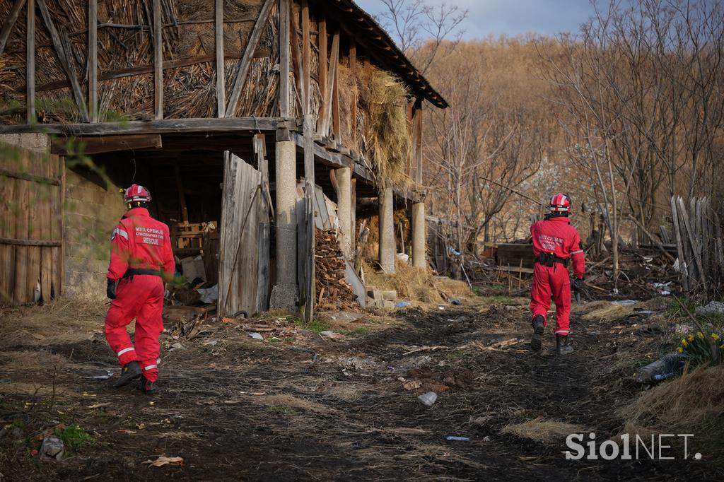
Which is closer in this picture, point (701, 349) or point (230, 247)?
point (701, 349)

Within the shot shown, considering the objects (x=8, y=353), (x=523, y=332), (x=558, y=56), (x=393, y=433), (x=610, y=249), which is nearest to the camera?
(x=393, y=433)

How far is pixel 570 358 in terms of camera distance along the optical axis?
8359 millimetres

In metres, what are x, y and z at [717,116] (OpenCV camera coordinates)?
(9.91, -3.47, 18.88)

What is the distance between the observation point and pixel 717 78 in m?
18.3

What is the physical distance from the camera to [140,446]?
4.44 m

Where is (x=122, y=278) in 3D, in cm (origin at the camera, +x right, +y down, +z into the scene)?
(-220, 35, 624)

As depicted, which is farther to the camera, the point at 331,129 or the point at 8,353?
the point at 331,129

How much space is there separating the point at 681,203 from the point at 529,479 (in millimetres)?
11192

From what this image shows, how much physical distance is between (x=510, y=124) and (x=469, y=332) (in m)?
24.0

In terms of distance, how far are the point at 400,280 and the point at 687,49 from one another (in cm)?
1042

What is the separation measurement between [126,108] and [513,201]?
103 ft

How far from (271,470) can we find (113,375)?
3.47 metres

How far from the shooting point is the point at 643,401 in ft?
17.2

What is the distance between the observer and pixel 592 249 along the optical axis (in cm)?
2003

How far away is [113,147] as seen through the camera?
12.2m

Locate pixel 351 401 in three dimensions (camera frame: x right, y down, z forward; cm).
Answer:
(-10, 153, 645)

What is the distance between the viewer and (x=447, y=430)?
5457mm

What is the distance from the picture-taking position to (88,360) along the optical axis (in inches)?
313

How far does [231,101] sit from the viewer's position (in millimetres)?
11859

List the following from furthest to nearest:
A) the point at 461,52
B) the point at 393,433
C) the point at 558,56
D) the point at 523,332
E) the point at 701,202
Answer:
the point at 461,52 > the point at 558,56 > the point at 701,202 > the point at 523,332 > the point at 393,433

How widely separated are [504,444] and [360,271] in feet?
35.1

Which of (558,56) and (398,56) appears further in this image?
(558,56)
